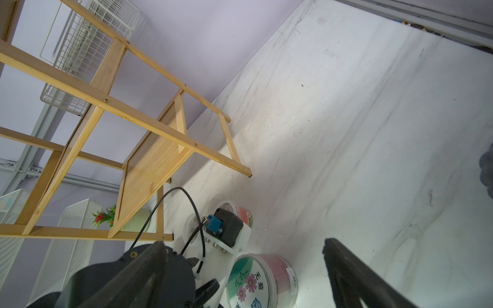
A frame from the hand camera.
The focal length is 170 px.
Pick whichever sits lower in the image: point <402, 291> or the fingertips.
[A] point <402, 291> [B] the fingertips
[A] point <402, 291>
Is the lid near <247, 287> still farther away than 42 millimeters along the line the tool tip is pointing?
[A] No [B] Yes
[B] Yes
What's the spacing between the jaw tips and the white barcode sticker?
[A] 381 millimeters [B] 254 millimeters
[B] 254 millimeters
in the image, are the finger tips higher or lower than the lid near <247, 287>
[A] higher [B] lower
[A] higher
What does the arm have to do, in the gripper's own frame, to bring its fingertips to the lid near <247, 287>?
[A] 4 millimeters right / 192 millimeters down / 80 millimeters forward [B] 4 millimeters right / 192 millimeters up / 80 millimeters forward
[A] 4 millimeters right / 192 millimeters down / 80 millimeters forward
